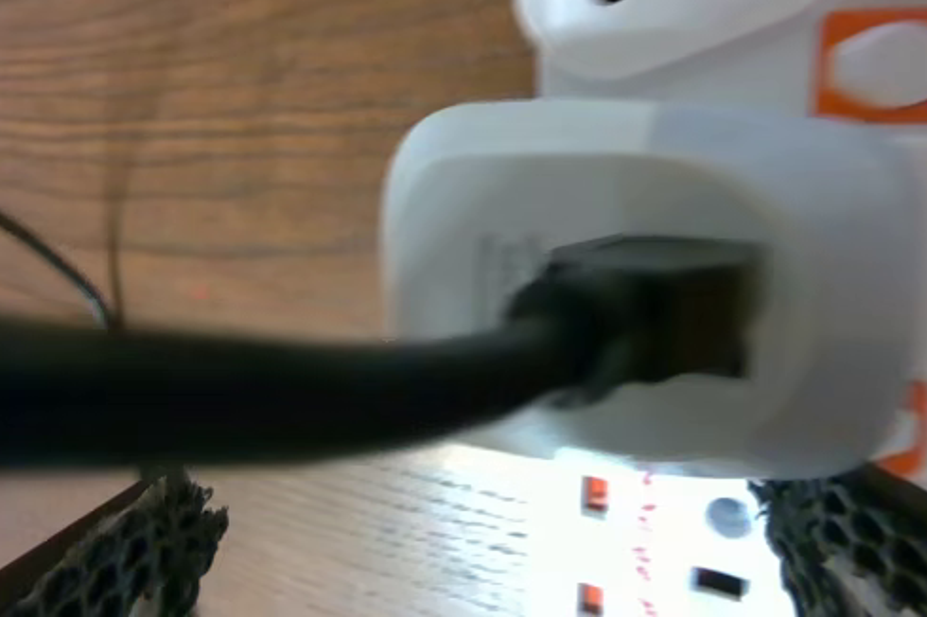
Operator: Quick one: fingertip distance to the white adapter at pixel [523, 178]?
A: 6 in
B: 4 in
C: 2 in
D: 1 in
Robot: C
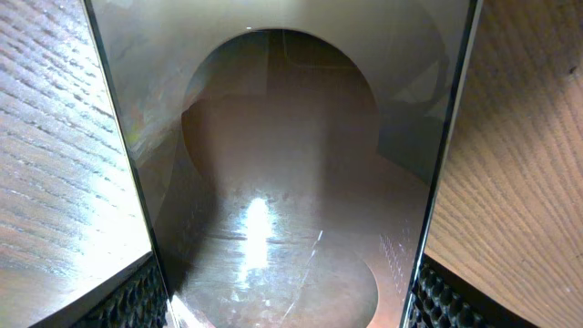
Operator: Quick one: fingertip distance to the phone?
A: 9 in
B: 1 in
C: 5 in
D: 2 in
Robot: D
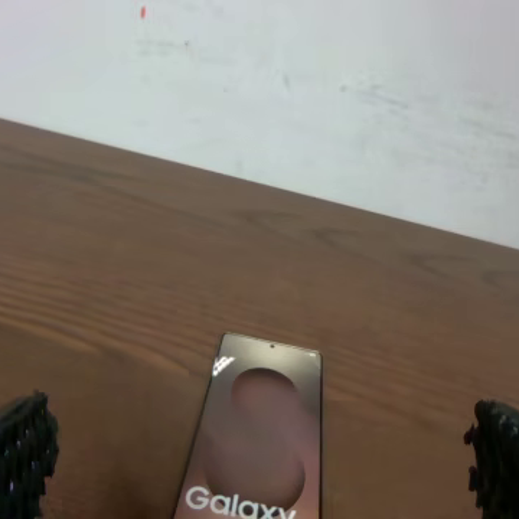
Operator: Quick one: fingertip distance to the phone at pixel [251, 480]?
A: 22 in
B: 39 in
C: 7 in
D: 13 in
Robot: C
